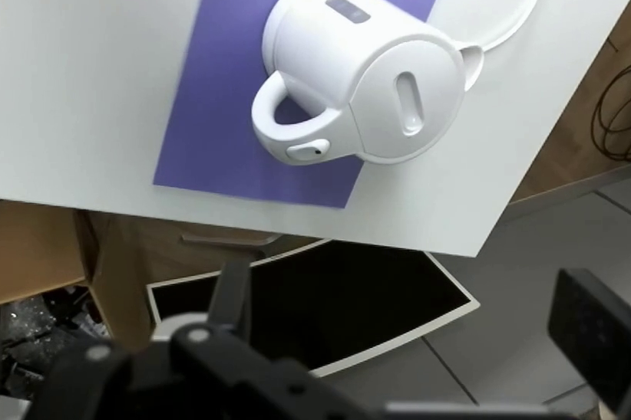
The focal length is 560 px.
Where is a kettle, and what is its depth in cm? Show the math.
Pixel: (342, 58)
Edges: (312, 164), (394, 5)
Apparent size = √((394 − 312)² + (164 − 5)²) = 179 px
Physical size ≈ 15.2 cm
Depth = focal length × physical size / apparent size = 560 × 15.2 / 179 = 47.6 cm
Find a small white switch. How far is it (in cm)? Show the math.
Pixel: (309, 150)
Edges: (290, 157), (329, 147)
Apparent size = √((329 − 290)² + (157 − 147)²) = 40 px
Physical size ≈ 3.4 cm
Depth = focal length × physical size / apparent size = 560 × 3.4 / 40 = 47.6 cm
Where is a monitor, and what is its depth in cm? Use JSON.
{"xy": [342, 296], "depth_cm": 149.5}
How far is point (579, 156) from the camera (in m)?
2.029
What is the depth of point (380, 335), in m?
1.392
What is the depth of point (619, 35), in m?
1.788
